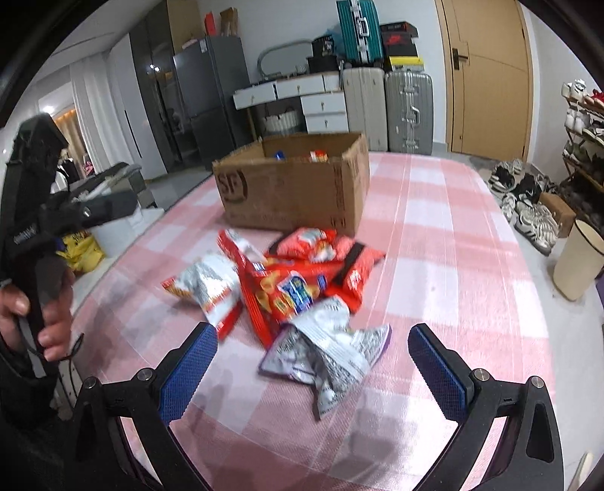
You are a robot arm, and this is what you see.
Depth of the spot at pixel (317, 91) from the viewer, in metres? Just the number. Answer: 1.576
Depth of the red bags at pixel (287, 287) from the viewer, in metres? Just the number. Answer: 0.191
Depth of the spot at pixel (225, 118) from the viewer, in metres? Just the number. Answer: 1.935
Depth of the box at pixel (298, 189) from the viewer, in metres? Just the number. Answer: 0.274
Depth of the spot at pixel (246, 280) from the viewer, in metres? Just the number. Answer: 0.188
